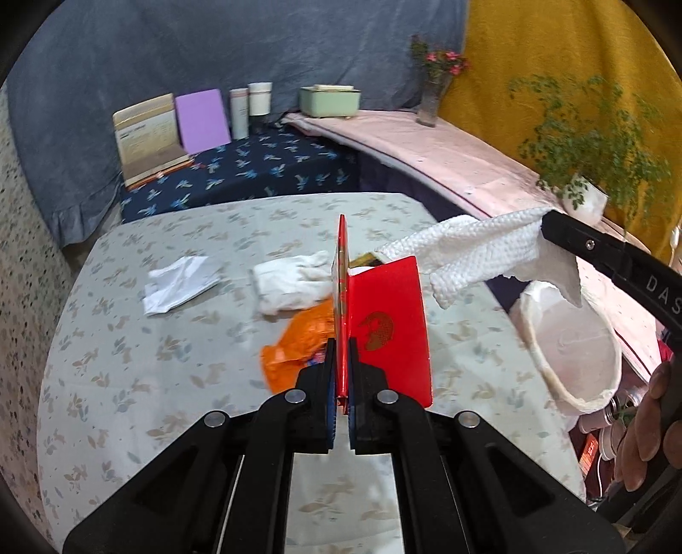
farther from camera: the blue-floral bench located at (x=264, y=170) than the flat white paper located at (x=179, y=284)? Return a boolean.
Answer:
True
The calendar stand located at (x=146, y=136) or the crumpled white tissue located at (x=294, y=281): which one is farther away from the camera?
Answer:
Looks like the calendar stand.
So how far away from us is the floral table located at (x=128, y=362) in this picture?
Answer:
The camera is 21.1 centimetres from the floral table located at (x=128, y=362).
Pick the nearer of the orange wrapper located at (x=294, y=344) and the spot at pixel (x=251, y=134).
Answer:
the orange wrapper located at (x=294, y=344)
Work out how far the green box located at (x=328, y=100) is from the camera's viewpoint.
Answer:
Its depth is about 74.6 centimetres.
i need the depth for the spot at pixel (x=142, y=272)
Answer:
I'd estimate 30.8 centimetres.
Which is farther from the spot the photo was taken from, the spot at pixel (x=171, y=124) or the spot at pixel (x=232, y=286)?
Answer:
That would be the spot at pixel (x=171, y=124).
